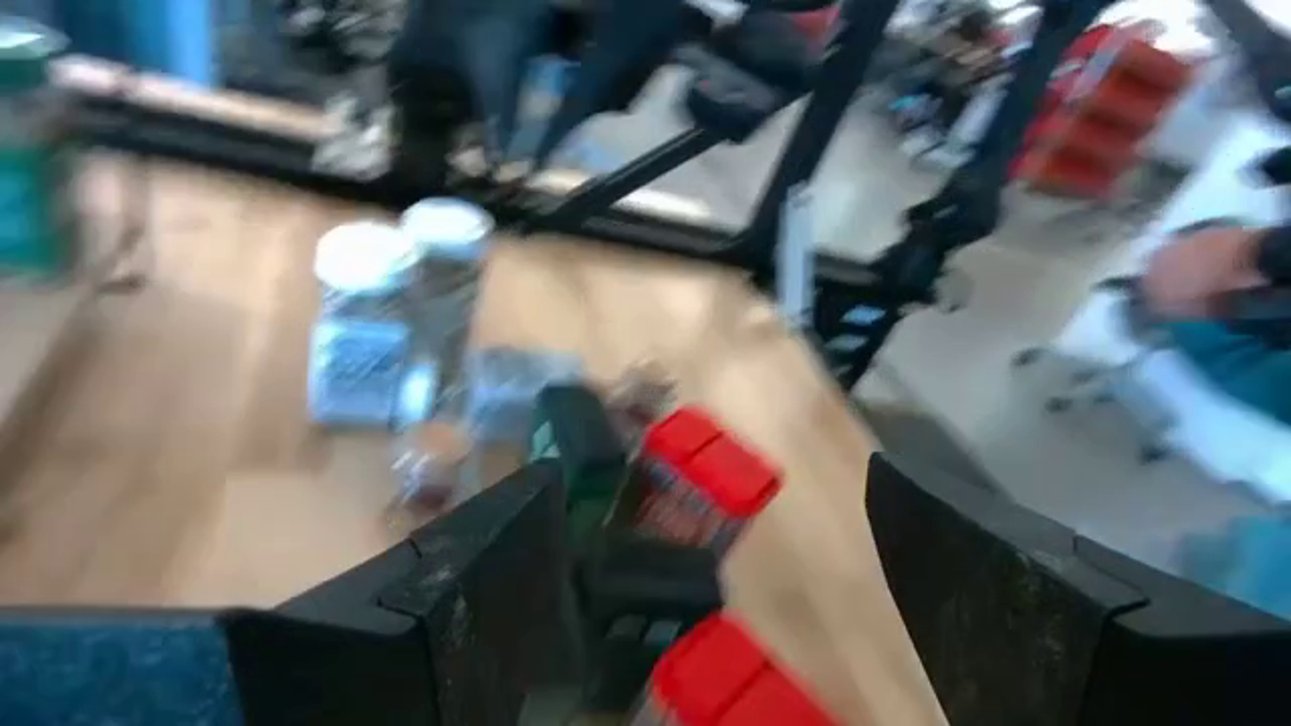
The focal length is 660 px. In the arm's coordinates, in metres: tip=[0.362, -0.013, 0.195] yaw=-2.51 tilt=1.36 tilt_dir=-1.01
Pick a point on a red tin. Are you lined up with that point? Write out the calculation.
Red tin: pixel (705, 462)
Going straight down, the gripper lands: below the picture
Offset right in the picture: about 0.056 m
Offset up in the picture: about 0.162 m
Picture right, in the arm's axes = (cos(yaw), sin(yaw)) = (cos(-2.51), sin(-2.51)) = (-0.807, -0.590)
Picture up, in the arm's axes = (-sin(yaw), cos(yaw)) = (0.590, -0.807)
Move = offset right * picture right + offset up * picture up = 0.056 * (-0.807, -0.590) + 0.162 * (0.590, -0.807) = (0.050, -0.164) m
Goal = tip + move = (0.362, -0.013) + (0.050, -0.164) = (0.412, -0.177) m
Distance to move = sqrt(0.050^2 + (-0.164)^2) = 0.171 m
Lined up (within 0.02 m)? 0.171 >= 0.02, so no
